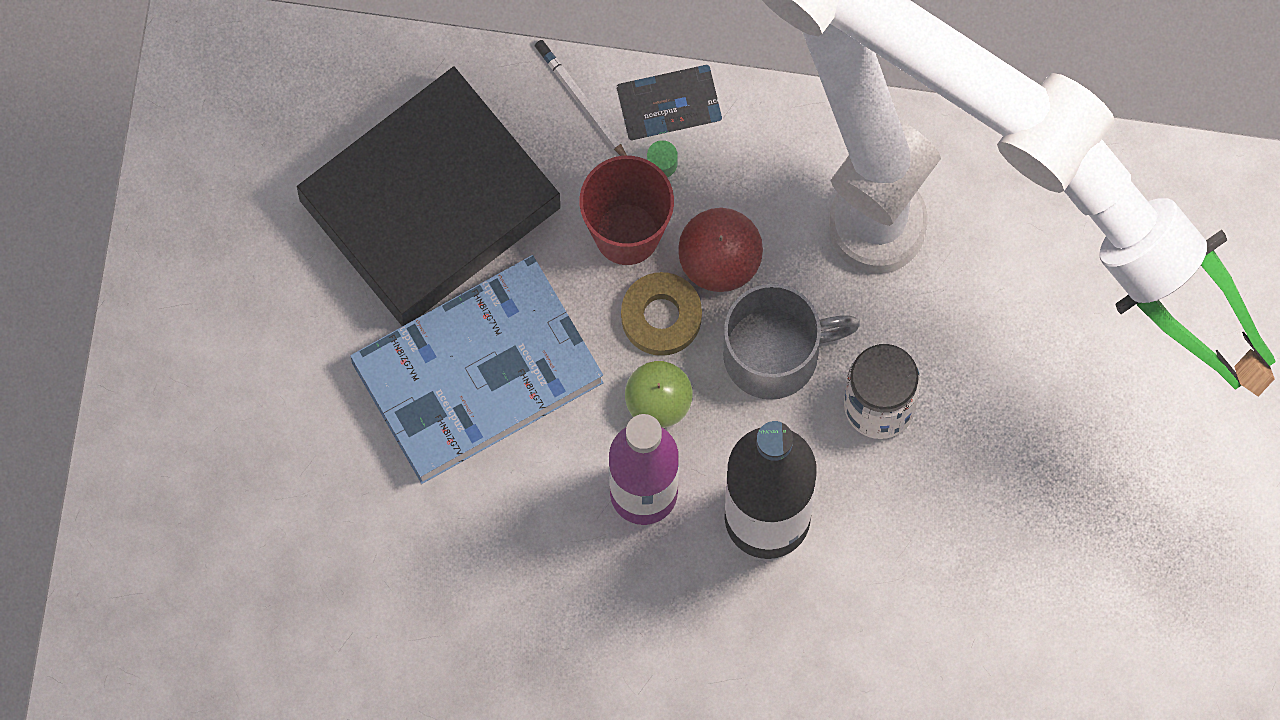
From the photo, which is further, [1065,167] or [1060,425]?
[1060,425]

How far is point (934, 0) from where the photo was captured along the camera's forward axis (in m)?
6.089

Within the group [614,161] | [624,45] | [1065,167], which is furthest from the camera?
[624,45]

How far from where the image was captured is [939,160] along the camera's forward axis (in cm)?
509.0

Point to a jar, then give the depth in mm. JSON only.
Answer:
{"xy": [882, 391], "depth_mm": 5126}

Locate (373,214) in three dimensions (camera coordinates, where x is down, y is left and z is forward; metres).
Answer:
(-0.128, 0.235, 5.224)

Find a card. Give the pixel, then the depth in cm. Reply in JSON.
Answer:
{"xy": [669, 102], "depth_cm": 530.1}

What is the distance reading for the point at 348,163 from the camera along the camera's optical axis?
206.12 inches

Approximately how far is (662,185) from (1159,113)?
101.7 cm

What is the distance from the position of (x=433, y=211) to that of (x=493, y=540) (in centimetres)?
29.5

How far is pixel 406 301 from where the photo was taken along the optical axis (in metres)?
5.205

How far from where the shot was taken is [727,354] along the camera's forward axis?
5.185 meters

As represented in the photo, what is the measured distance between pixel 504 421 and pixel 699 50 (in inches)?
38.14

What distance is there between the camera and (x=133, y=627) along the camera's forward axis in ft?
17.016

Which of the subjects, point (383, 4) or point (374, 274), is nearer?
point (374, 274)

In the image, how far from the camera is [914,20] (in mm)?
4725

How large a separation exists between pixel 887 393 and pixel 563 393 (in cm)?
29.3

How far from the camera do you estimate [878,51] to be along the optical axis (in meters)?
4.737

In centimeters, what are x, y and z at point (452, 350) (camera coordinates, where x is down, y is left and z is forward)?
(-0.8, 16.5, 521.6)
